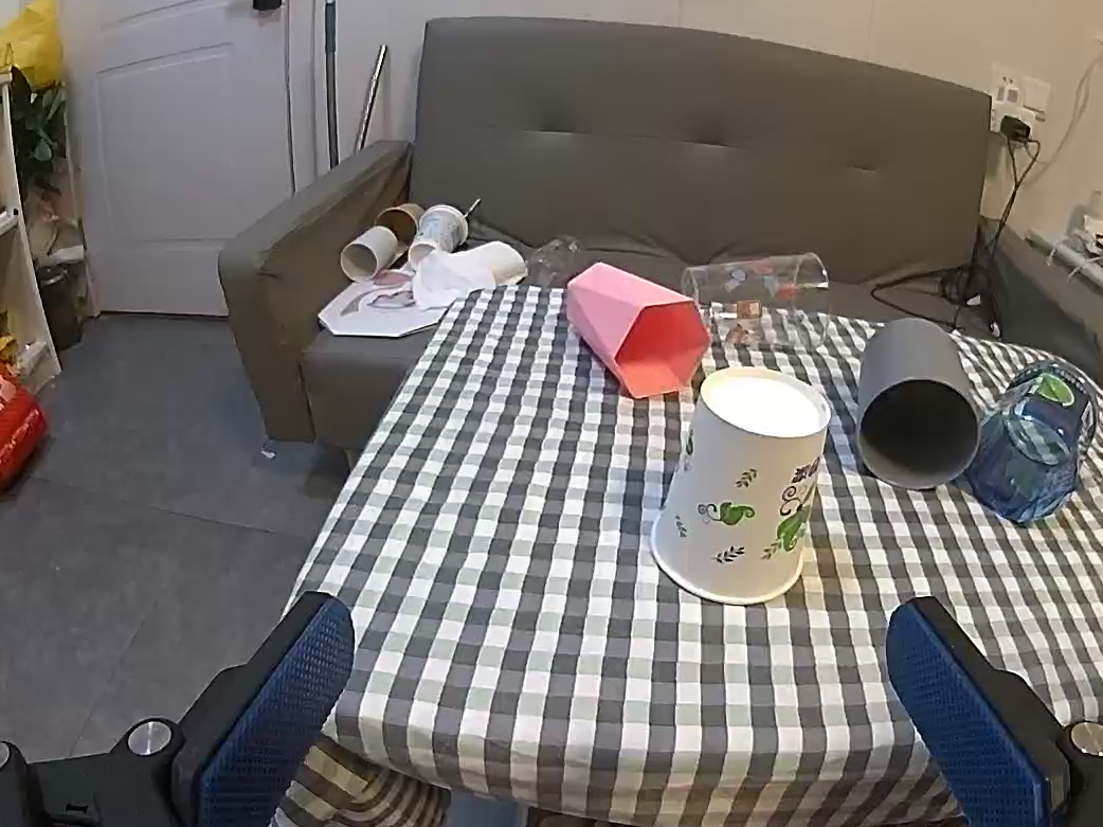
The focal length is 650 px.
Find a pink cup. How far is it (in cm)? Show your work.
Position in the image: (637, 328)
Endpoints: (598, 357), (677, 293)
Span in the image = √((677 - 598)² + (357 - 293)²) = 102 px
Actual span ≈ 6.0 cm
Distance = focal length · actual span / span in the image = 650 · 6.0 / 102 = 38.2 cm
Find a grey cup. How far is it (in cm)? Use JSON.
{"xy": [915, 400], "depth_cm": 38.7}
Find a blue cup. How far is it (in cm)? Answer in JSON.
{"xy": [1035, 444], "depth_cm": 30.2}
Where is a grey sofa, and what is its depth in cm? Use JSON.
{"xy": [697, 144], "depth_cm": 114.2}
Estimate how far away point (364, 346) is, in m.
0.87
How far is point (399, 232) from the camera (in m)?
1.11
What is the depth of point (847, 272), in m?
1.21
